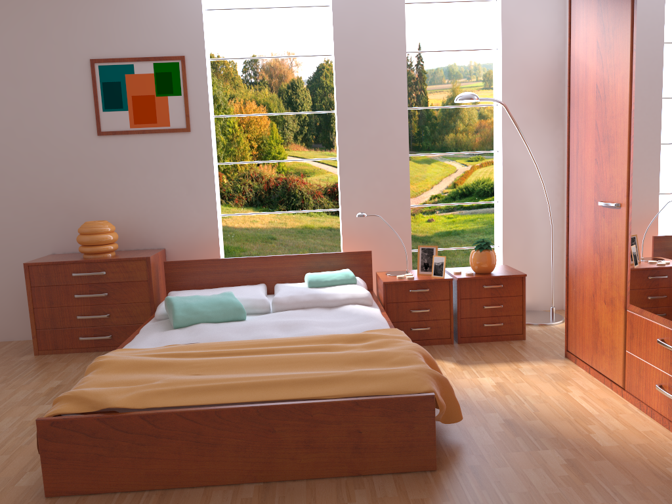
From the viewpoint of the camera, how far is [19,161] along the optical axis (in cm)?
407

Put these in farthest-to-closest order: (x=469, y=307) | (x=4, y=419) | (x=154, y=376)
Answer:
1. (x=469, y=307)
2. (x=4, y=419)
3. (x=154, y=376)

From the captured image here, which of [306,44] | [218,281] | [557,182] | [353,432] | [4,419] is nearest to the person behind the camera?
[353,432]

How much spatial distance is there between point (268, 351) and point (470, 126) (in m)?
4.21

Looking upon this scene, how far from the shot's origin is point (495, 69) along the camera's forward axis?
4.30 meters

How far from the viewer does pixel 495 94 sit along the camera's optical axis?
4.31 meters

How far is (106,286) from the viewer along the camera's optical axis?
3.82 meters

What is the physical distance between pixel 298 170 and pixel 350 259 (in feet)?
8.04

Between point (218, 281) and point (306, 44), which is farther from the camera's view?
point (306, 44)

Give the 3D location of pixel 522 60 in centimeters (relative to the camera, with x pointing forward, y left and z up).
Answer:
(416, -133, 137)

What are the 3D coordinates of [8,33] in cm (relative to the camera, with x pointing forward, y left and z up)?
(396, 223, 149)

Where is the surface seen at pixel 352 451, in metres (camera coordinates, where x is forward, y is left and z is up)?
(2.13, -0.06, -0.73)

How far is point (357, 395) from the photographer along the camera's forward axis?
214 cm

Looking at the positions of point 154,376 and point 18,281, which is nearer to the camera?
point 154,376

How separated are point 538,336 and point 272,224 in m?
3.34

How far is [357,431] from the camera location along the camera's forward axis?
2.12 meters

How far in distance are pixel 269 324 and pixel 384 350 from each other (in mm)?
833

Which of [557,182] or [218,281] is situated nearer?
[218,281]

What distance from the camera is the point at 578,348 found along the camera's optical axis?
3181mm

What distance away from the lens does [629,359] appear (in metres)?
2.69

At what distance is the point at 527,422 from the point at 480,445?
1.06 ft

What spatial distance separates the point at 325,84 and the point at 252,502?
490cm

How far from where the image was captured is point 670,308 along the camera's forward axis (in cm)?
234
